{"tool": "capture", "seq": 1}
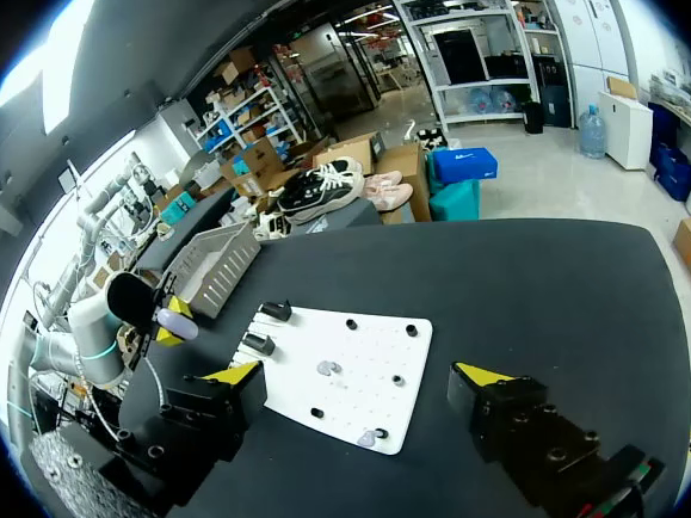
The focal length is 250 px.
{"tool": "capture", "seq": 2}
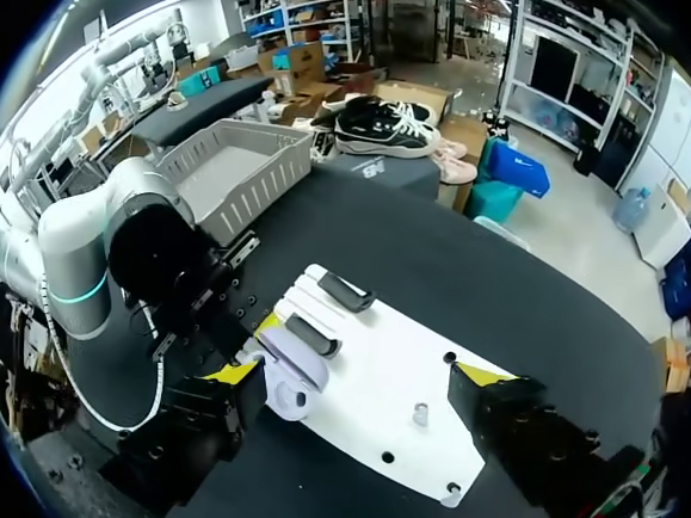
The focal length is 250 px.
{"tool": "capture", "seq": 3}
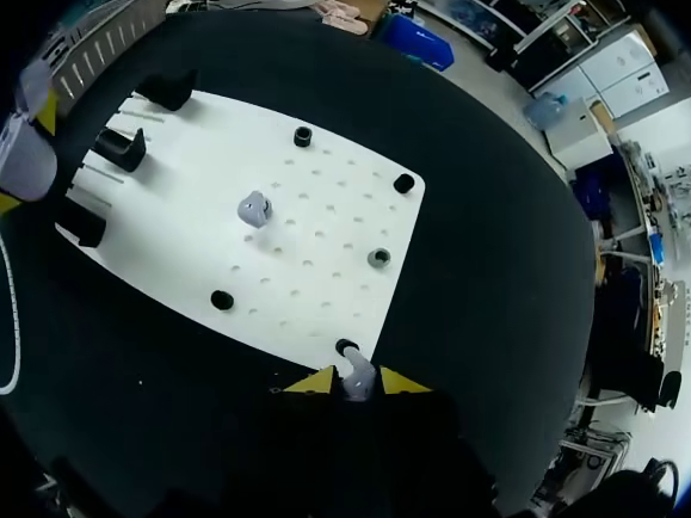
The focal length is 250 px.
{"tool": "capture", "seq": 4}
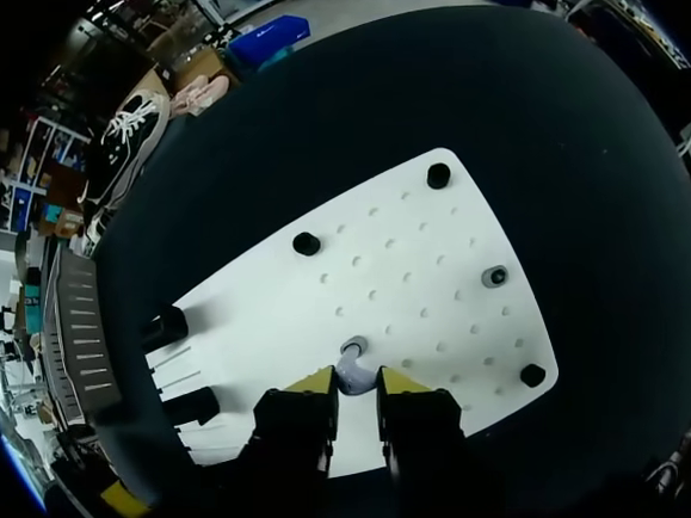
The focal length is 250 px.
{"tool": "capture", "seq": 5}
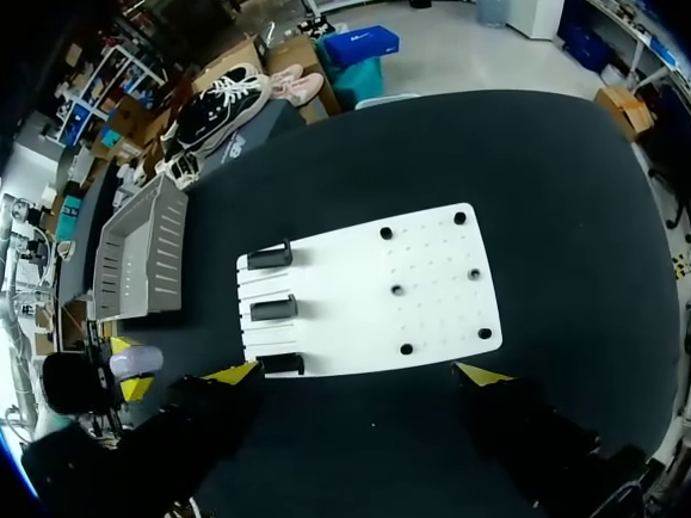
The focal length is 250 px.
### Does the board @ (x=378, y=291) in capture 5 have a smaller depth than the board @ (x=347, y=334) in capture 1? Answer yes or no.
yes

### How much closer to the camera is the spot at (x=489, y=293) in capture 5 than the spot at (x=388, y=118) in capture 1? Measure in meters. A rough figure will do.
3.5 m

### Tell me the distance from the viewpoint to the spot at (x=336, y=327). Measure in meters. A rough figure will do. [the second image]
0.3 m

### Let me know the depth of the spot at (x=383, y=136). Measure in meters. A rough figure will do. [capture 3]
0.2 m

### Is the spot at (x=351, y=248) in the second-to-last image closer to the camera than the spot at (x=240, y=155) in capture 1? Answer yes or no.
yes

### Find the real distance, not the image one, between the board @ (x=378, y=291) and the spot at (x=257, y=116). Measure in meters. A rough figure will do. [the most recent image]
0.6 m

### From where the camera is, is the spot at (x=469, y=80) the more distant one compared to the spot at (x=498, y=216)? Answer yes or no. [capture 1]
yes

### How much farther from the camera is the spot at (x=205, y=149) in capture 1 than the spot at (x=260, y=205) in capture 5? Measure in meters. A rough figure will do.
3.6 m

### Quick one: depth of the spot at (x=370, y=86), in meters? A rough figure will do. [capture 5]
1.0 m

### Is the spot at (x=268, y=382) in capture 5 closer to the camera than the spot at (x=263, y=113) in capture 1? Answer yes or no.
yes

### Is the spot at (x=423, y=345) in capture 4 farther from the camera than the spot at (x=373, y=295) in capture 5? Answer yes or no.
no

